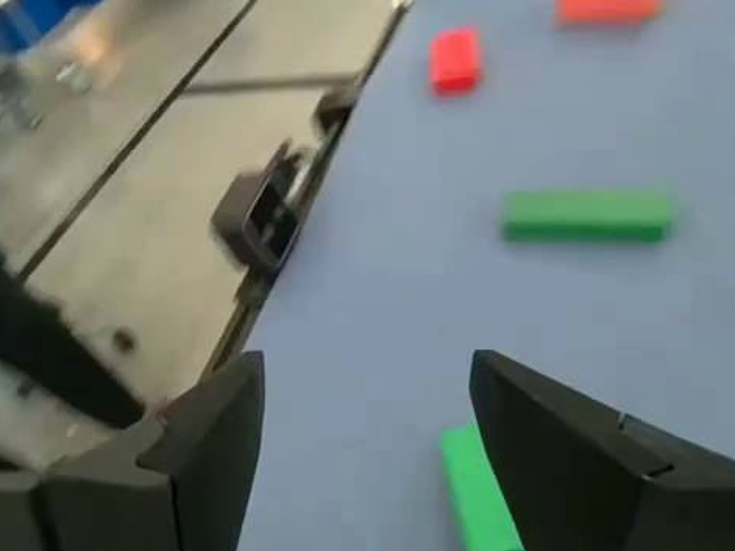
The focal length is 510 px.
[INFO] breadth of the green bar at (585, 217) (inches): 1
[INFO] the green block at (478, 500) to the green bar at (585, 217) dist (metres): 0.15
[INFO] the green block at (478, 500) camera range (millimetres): 187
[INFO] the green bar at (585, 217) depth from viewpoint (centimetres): 25
